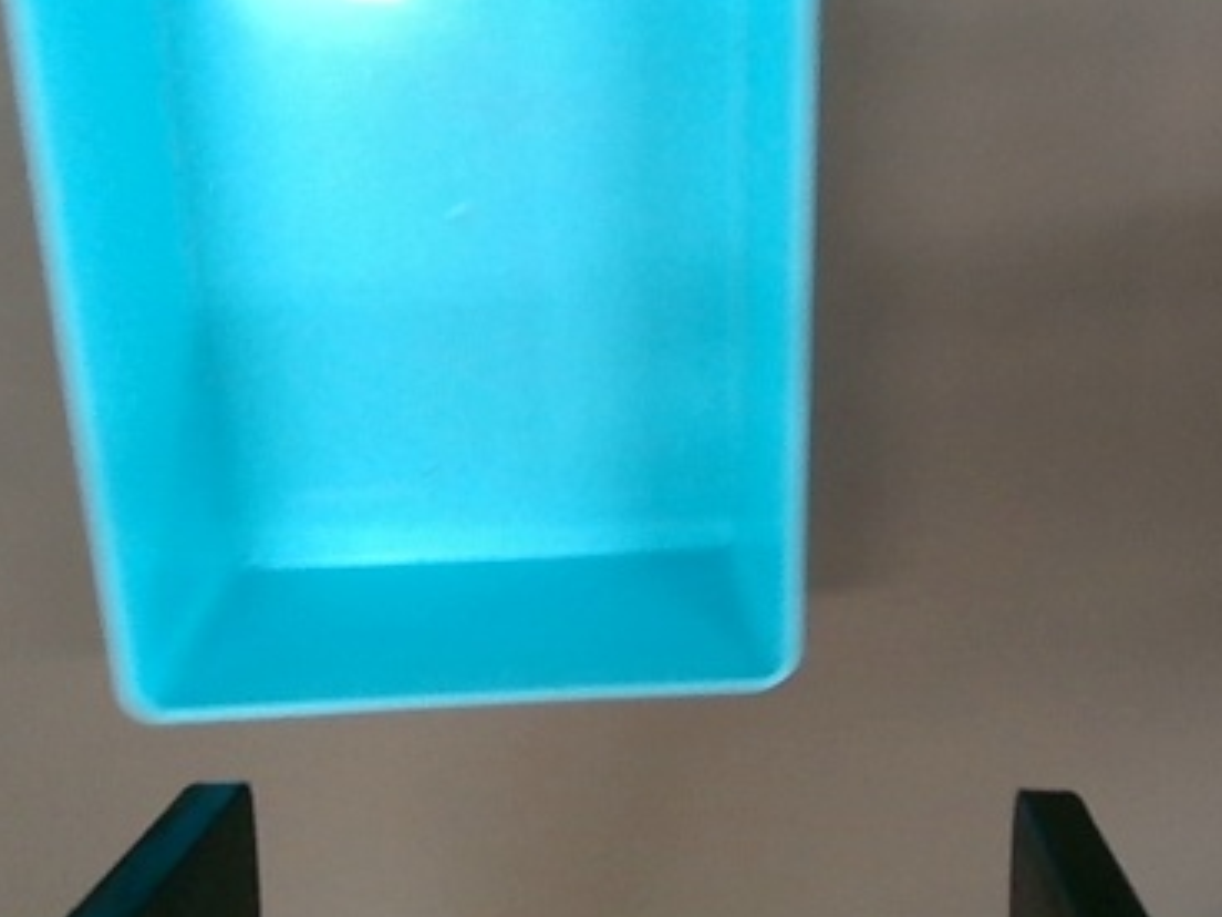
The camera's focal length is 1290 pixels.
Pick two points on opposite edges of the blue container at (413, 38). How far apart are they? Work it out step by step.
True span ≈ 24.4 cm
Opposite edges: (41, 225), (808, 225)
Apparent span = 808 − 41 = 767 px
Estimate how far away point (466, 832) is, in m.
0.602
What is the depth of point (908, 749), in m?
0.615
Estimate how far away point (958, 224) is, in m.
0.535
